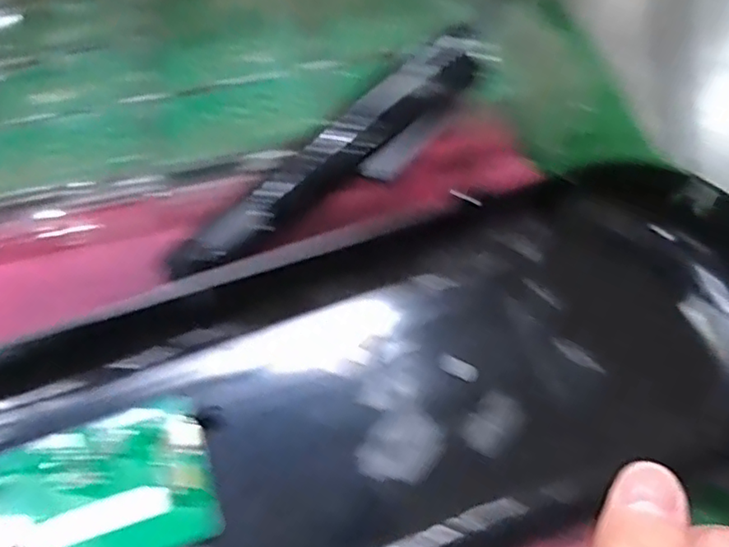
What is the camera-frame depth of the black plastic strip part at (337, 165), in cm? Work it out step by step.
Edge pixels: (180, 278), (476, 35)
True size across the line of sight ≈ 19.4 cm
Size in pixels = √((476 - 180)² + (278 - 35)²) = 383 px
Focal length ≈ 610 px
Distance = focal length · true size / size in pixels = 610 · 19.4 / 383 = 30.9 cm
